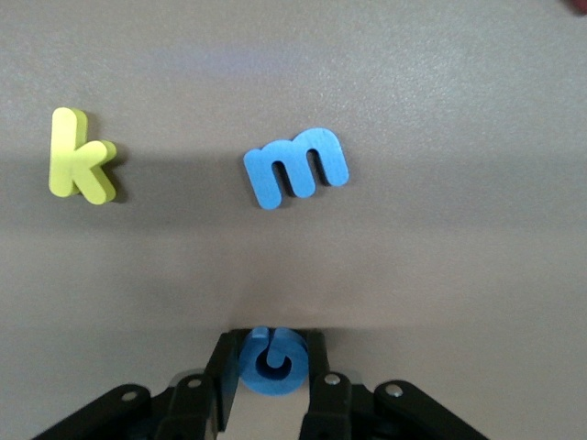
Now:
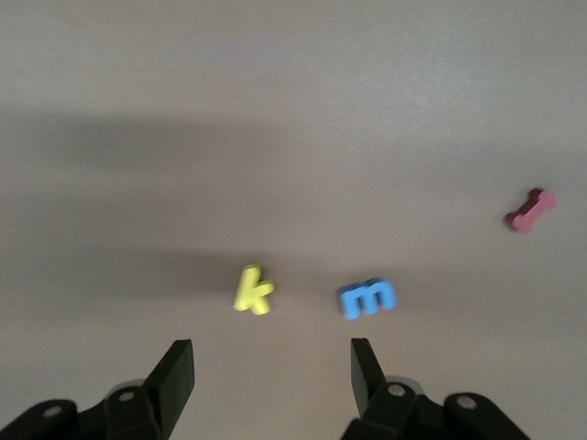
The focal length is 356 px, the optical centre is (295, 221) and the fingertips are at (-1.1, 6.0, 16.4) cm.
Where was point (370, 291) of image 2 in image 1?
[297, 149]
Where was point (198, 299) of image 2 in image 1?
out of view
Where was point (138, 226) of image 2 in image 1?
out of view
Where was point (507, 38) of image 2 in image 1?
out of view
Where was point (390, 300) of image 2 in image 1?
[337, 166]
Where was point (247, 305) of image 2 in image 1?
[70, 185]
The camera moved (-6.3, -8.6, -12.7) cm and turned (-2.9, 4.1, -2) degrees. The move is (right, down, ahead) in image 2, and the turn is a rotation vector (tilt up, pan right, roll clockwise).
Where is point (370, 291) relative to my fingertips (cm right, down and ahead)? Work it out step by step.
In image 1: (297, 149)
Lens distortion: small
Corrected for the turn = (297, 149) rotated by (2.9, -4.1, 2) degrees = (274, 130)
Shift in y = 130 - 291 = -161 px
Pixels from centre = 130 - 221 = -91 px
Depth = (focal length * move down - pixels from centre * move ahead) / shift = (356 * (-8.6) - (-91) * (-12.7)) / (-161) = (-3061.6 - 1155.7) / (-161) = -4217.3 / (-161) = 26.2 cm
Right of the camera = (x - centre x) * depth / focal length = (370 - 295) * 26.2 / 356 = 5.5 cm
Down from the camera = (y - centre y) * depth / focal length = (291 - 221) * 26.2 / 356 = 5.2 cm
Offset = (right, down, depth) - fingertips = (5.5, 5.2, 26.2) - (-1.1, 6.0, 16.4) = (6.6, -0.8, 9.8) cm
Is that point where the fingertips would close? no
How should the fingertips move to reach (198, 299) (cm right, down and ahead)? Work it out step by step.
In image 1: out of view, so can't triangulate
Estimated depth ~ 26.2 cm
Right of the camera = (x - centre x) * depth / focal length = (198 - 295) * 26.2 / 356 = -7.1 cm
Down from the camera = (y - centre y) * depth / focal length = (299 - 221) * 26.2 / 356 = 5.7 cm
Offset = (right, down, depth) - fingertips = (-7.1, 5.7, 26.2) - (-1.1, 6.0, 16.4) = (-6.0, -0.3, 9.8) cm
Is that point where the fingertips would close? no
